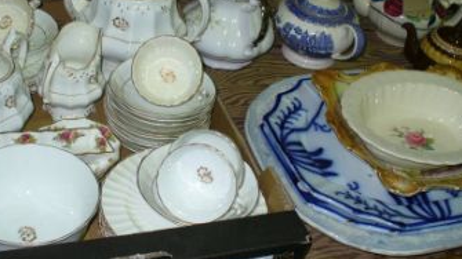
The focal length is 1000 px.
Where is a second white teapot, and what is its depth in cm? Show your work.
Position in the image: (133, 8)
Edges: (65, 6), (208, 13)
Apparent size = √((208 - 65)² + (13 - 6)²) = 143 px
Physical size ≈ 19.6 cm
Distance from the camera = focal length · physical size / apparent size = 1000 · 19.6 / 143 = 137.1 cm
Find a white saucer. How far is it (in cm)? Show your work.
Position in the image: (134, 204)
Edges: (101, 197), (265, 212)
Apparent size = √((265 - 101)² + (212 - 197)²) = 165 px
Physical size ≈ 19.8 cm
Distance from the camera = focal length · physical size / apparent size = 1000 · 19.8 / 165 = 120.0 cm
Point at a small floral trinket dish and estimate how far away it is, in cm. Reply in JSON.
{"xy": [53, 137], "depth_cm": 124.9}
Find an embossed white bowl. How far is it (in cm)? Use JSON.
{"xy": [422, 119], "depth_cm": 140.1}
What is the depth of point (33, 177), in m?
1.237
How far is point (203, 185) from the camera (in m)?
1.200
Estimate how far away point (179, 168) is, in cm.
120.5
